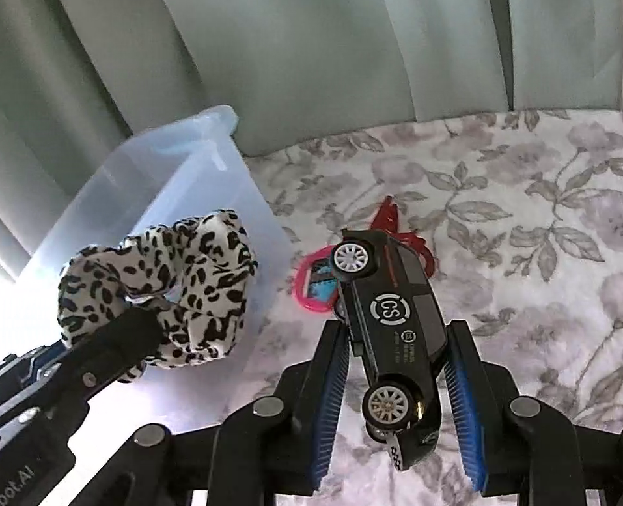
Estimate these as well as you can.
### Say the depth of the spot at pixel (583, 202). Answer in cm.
28.1 centimeters

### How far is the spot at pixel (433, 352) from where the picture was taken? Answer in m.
0.105 meters

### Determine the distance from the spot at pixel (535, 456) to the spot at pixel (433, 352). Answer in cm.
4.8 centimeters

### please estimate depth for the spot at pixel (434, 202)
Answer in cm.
36.4 centimeters

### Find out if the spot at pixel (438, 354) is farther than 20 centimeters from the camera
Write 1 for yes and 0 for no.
0

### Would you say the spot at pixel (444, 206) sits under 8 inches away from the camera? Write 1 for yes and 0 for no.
0

